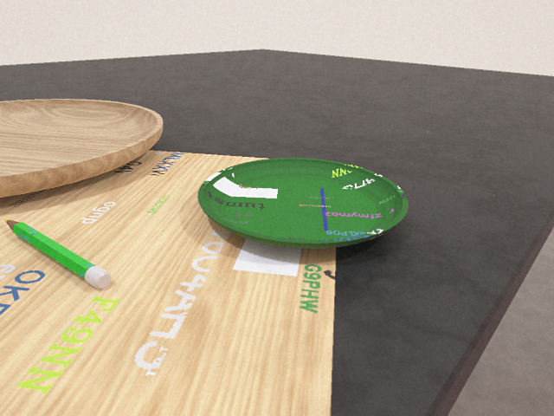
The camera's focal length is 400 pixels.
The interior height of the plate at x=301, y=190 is 11 mm.
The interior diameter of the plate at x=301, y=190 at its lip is 124 mm.
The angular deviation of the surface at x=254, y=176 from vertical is 60 degrees.
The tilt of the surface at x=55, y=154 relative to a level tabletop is 0 degrees.
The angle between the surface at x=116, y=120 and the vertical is 61 degrees.
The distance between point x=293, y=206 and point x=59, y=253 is 135 mm.
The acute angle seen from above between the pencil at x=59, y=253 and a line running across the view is 36 degrees.
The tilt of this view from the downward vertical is 64 degrees.
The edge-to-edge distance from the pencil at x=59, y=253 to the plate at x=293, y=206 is 59 mm.
